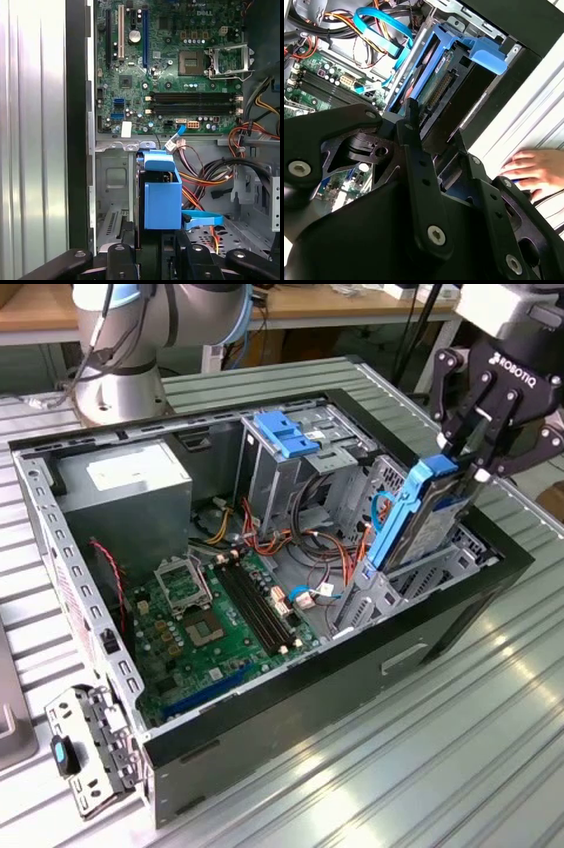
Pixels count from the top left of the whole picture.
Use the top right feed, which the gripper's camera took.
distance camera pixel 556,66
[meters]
Approximately 0.390 meters.

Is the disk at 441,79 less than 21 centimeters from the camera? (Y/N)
Y

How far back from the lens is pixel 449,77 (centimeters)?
Its depth is about 13.1 centimeters.

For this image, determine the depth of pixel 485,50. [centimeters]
11.7 centimeters from the camera.

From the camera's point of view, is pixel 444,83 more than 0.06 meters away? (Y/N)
Y

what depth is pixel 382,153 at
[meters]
Roughly 0.114 meters from the viewpoint.

